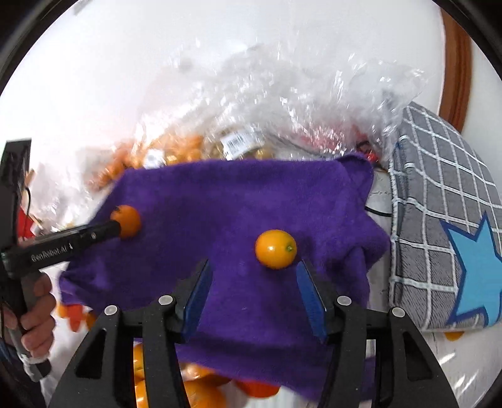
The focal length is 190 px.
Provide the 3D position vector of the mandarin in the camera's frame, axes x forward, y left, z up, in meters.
(0.199, 0.155, -0.009)

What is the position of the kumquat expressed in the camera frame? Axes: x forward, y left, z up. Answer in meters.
(0.149, -0.016, -0.028)

